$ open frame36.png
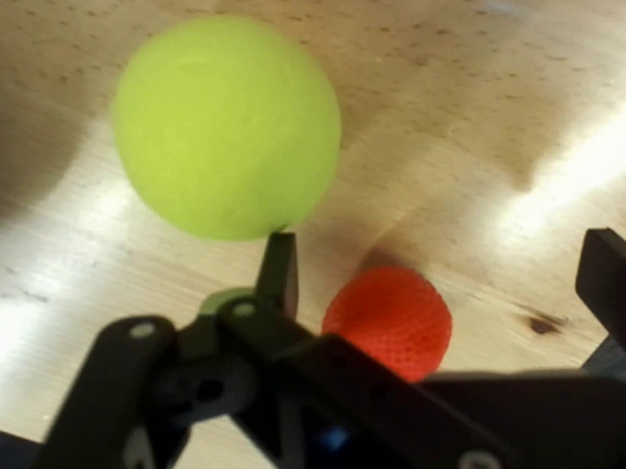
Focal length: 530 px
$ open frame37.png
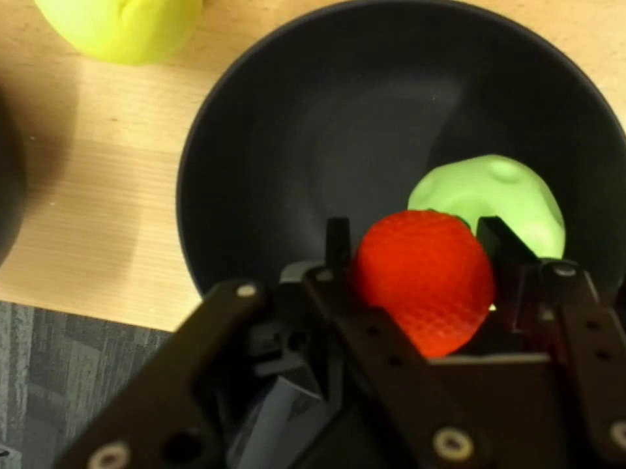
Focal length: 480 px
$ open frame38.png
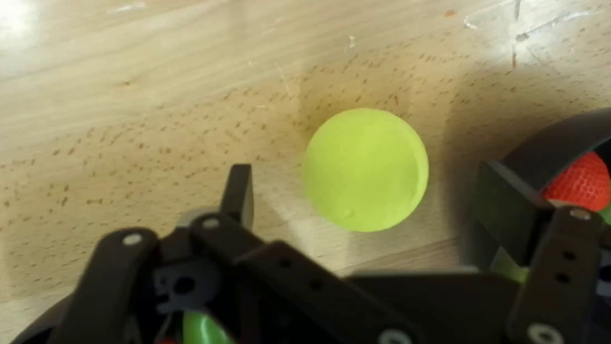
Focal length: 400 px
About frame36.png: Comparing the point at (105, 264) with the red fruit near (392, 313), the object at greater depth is the point at (105, 264).
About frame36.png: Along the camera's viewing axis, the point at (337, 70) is 16.8 centimeters out.
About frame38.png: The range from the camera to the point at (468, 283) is 9.0 centimeters.
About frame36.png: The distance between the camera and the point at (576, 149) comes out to 17.0 centimeters.
